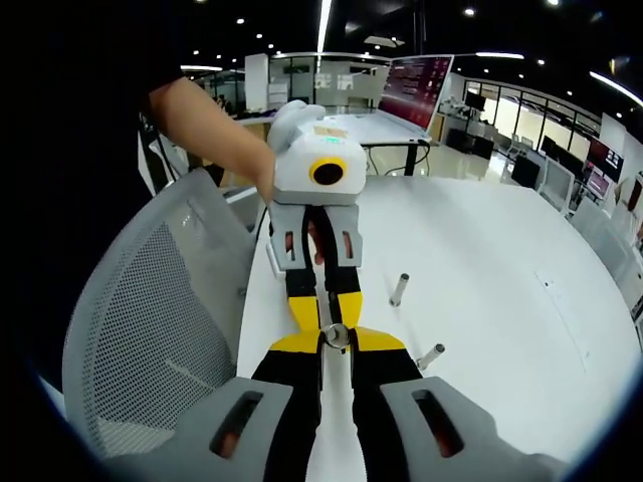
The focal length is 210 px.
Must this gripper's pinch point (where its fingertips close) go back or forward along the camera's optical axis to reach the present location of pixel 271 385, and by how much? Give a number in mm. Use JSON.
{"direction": "back", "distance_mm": 70}

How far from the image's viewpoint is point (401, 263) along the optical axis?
1.116ft

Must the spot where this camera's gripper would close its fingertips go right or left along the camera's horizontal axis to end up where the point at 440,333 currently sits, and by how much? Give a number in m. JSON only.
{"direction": "right", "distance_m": 0.143}

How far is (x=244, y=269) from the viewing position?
32.7 centimetres

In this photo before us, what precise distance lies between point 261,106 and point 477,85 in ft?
19.312

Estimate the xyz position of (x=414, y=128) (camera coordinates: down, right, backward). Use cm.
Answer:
(-28.5, 21.9, -47.5)

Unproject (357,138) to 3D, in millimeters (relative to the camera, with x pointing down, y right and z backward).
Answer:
(-226, 61, -447)

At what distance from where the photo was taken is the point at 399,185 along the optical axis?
0.573m

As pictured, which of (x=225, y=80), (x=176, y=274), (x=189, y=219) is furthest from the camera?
(x=225, y=80)

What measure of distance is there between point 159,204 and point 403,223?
0.433 meters

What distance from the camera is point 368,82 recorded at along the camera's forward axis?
4232mm

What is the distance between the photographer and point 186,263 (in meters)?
0.221

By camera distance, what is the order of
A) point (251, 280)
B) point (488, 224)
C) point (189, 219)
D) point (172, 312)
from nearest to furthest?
1. point (172, 312)
2. point (189, 219)
3. point (251, 280)
4. point (488, 224)

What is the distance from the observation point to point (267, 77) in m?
4.097

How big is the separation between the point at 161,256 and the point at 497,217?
723mm

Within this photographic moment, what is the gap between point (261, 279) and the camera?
0.313 m

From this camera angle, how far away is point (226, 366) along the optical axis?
0.213 meters

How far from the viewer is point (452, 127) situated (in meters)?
3.771

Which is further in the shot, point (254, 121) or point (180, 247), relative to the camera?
point (254, 121)

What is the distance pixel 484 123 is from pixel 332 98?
3.870m

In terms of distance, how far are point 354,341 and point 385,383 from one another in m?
0.036

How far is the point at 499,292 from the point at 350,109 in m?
5.493

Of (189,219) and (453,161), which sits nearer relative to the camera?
(189,219)

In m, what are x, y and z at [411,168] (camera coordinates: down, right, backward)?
(-0.247, 0.289, -0.696)

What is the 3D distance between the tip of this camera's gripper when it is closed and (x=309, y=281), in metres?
0.058

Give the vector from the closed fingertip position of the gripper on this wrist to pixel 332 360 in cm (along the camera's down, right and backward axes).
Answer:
(8.2, -0.2, -9.3)

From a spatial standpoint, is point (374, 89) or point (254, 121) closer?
point (254, 121)
